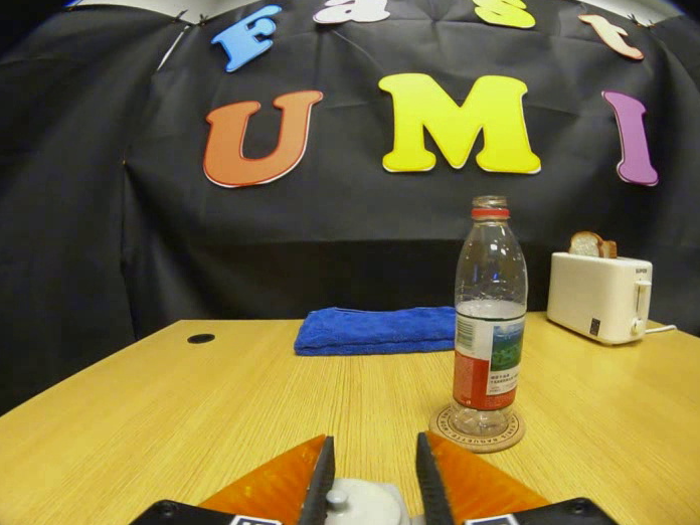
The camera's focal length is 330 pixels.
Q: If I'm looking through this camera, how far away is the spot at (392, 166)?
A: 64 centimetres.
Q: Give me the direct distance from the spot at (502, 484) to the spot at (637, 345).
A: 51 centimetres.
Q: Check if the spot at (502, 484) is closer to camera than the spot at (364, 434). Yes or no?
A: Yes.
